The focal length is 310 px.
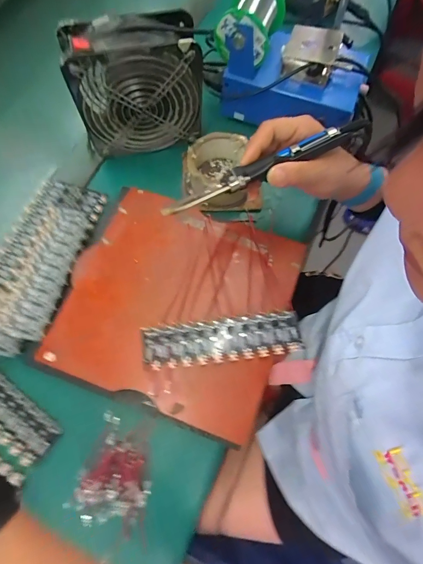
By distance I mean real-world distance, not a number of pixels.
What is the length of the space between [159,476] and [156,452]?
2.3cm

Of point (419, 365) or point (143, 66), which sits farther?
point (143, 66)

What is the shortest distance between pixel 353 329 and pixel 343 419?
0.086 meters

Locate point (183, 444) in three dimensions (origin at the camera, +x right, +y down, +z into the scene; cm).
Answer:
(-2.9, 17.2, 33.4)

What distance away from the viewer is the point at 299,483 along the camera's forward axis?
0.432 meters

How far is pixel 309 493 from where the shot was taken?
416 mm

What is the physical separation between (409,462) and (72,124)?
2.195ft

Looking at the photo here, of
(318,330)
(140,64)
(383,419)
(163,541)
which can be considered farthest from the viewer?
(318,330)

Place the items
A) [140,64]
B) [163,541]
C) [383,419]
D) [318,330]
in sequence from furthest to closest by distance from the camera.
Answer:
[318,330], [140,64], [163,541], [383,419]

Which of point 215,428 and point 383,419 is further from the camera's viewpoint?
point 215,428

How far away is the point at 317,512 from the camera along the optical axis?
40.5cm

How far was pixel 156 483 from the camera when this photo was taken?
0.317 metres

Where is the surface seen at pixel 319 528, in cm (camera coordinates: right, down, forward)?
(13.9, 31.7, 40.3)

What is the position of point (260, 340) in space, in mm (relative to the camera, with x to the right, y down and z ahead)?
(52, 61, 329)

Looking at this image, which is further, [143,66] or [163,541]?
[143,66]

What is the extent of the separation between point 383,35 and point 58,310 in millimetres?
676

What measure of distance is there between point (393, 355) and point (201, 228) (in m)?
0.239

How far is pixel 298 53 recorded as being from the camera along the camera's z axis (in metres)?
0.415

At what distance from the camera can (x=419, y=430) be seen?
0.186 metres

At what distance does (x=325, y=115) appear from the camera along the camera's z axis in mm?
419

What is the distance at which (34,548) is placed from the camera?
205mm

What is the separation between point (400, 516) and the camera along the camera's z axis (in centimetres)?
18.6

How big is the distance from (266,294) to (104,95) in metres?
0.292
